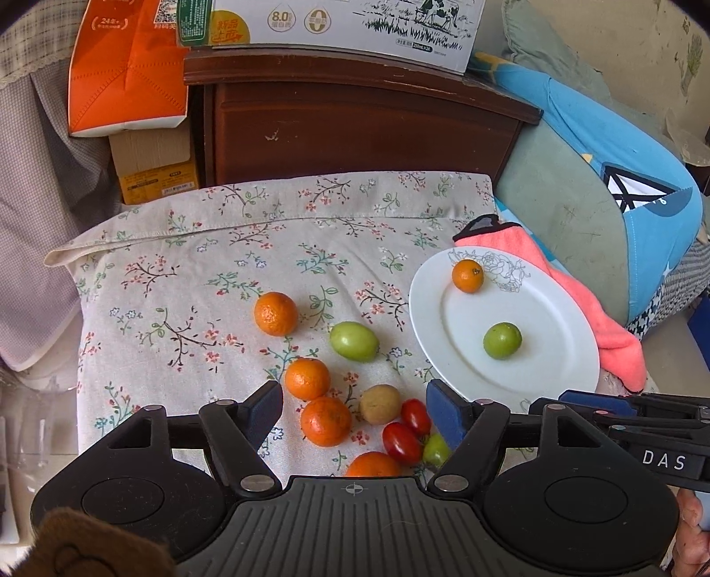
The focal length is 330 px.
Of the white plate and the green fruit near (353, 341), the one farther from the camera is the white plate.
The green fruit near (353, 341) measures 36 mm across.
